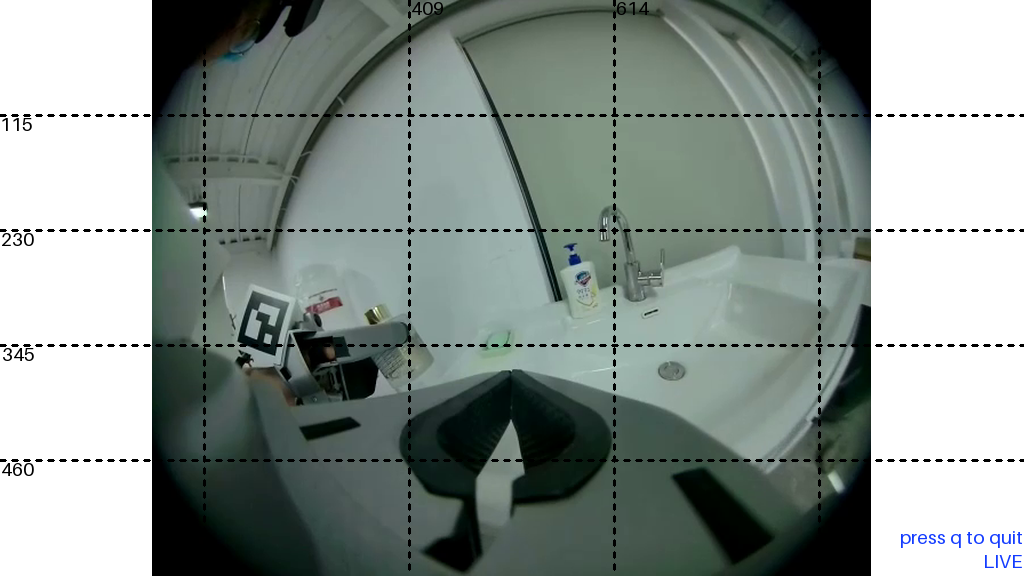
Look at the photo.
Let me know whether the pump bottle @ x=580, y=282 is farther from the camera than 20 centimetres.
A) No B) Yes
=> B) Yes
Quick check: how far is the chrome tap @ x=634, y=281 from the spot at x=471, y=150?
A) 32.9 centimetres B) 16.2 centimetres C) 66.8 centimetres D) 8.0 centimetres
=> C) 66.8 centimetres
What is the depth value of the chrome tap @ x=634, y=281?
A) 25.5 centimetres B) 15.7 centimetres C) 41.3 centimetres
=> C) 41.3 centimetres
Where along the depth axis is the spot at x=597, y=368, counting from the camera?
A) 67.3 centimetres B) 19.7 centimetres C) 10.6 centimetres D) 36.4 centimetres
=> D) 36.4 centimetres
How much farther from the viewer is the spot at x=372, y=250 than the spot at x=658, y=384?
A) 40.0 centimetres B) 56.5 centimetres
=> A) 40.0 centimetres
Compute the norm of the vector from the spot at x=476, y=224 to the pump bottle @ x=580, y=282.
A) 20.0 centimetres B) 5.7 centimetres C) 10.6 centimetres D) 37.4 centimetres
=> D) 37.4 centimetres
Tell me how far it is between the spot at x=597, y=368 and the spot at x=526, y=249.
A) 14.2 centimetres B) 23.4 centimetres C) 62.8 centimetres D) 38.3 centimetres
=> D) 38.3 centimetres
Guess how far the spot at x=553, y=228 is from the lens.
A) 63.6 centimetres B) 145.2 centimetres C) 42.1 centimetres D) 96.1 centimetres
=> A) 63.6 centimetres
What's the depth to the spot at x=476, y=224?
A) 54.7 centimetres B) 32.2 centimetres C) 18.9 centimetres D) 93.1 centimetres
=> A) 54.7 centimetres
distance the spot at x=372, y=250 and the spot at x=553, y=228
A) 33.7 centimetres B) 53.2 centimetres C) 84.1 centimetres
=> C) 84.1 centimetres
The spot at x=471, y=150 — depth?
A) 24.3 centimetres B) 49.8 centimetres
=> B) 49.8 centimetres
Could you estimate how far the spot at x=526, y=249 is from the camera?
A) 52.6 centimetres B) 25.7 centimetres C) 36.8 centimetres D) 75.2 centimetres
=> A) 52.6 centimetres
